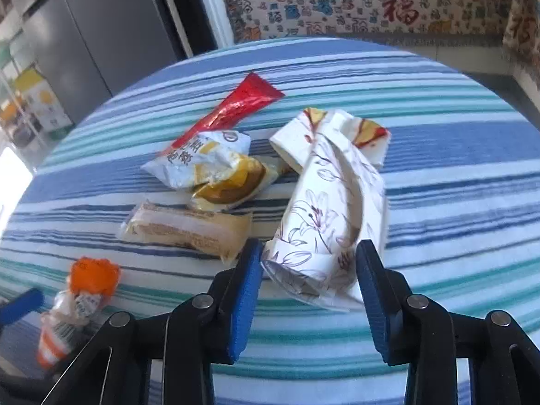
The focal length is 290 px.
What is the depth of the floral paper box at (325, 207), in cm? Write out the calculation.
Physical span ≈ 5.2 cm
Edge pixels: (292, 193), (386, 234)
Apparent span = √((386 - 292)² + (234 - 193)²) = 103 px
Depth = focal length × physical span / apparent span = 290 × 5.2 / 103 = 14.6 cm
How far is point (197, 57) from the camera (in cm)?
38.9
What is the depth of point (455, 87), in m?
0.264
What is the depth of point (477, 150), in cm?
20.5
